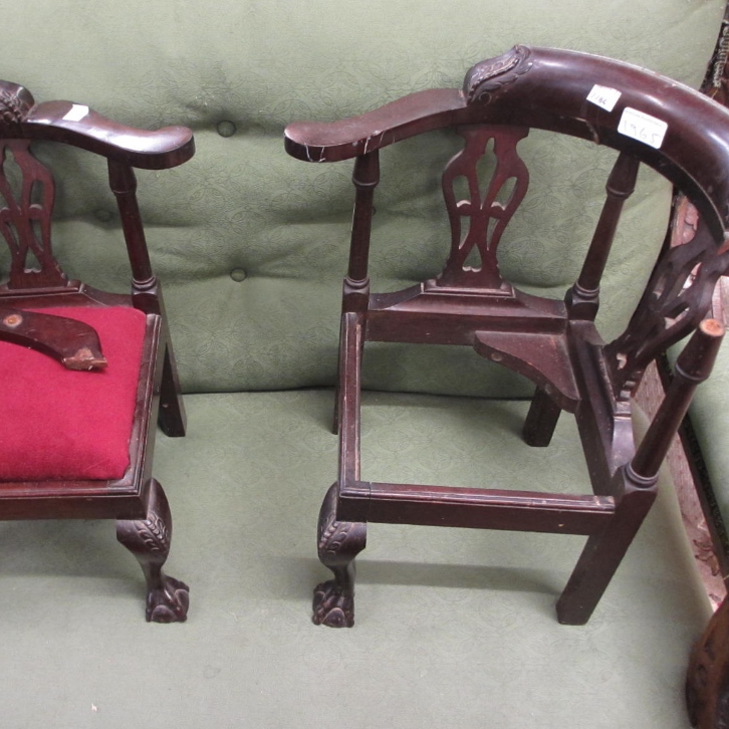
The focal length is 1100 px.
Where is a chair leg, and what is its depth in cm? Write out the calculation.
Position in the image: (155, 557)
Edge pixels: (151, 479), (169, 622)
Size in the image = √((169 - 151)² + (622 - 479)²) = 144 px
Physical size ≈ 14.8 cm
Depth = focal length × physical size / size in the image = 1100 × 14.8 / 144 = 113.1 cm
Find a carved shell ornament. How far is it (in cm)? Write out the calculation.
Position in the image: (496, 74)
Edge pixels: (464, 95), (529, 51)
Size in the image = √((529 - 464)² + (95 - 51)²) = 78 px
Physical size ≈ 7.6 cm
Depth = focal length × physical size / size in the image = 1100 × 7.6 / 78 = 107.2 cm
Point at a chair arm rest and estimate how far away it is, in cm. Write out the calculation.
Position in the image: (373, 127)
Edge pixels: (286, 151), (463, 100)
Size in the image = √((463 - 286)² + (151 - 100)²) = 184 px
Physical size ≈ 18.0 cm
Depth = focal length × physical size / size in the image = 1100 × 18.0 / 184 = 107.6 cm
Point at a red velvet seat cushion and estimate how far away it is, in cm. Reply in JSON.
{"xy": [20, 408], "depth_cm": 108.2}
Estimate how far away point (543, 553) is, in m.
1.255
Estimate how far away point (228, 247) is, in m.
1.293
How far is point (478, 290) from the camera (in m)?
1.201
